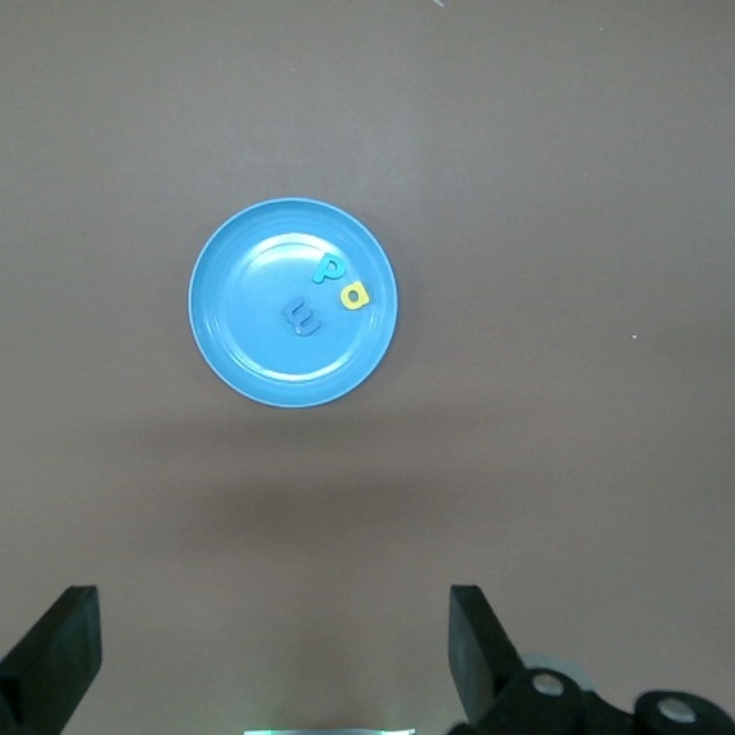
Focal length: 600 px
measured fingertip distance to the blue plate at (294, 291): 43.7 cm
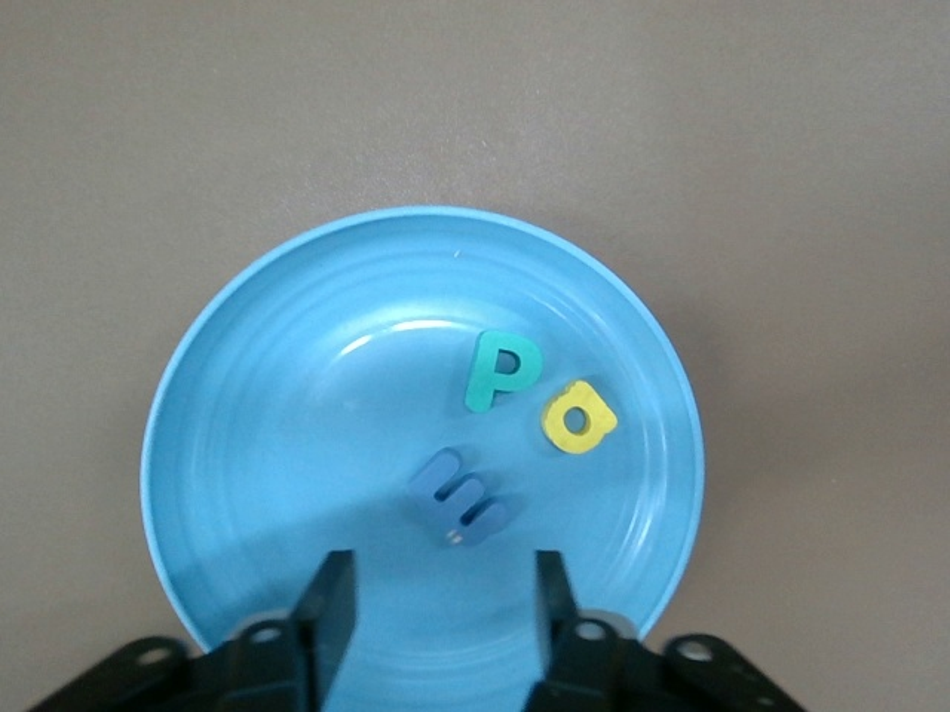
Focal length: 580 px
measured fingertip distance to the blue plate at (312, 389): 8.8 cm
